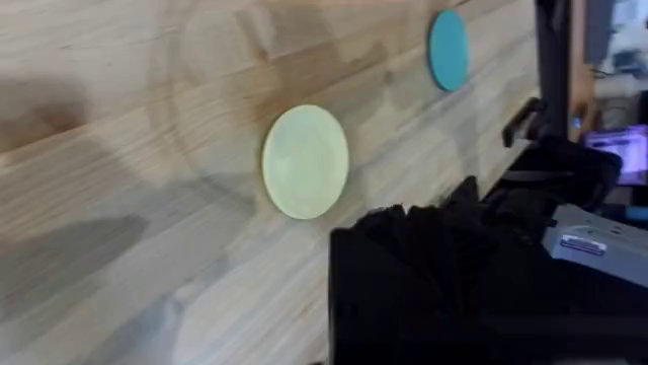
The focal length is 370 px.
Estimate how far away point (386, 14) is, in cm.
45.2
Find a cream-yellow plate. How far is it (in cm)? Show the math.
Position in the image: (305, 148)
Opposite edges: (305, 105), (305, 218)
Size in the image = 218 - 105 = 113 px
Actual size: about 11.5 cm
Distance = focal length * actual size / size in the image = 370 * 11.5 / 113 = 37.7 cm
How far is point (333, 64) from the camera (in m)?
0.398
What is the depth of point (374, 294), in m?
0.133
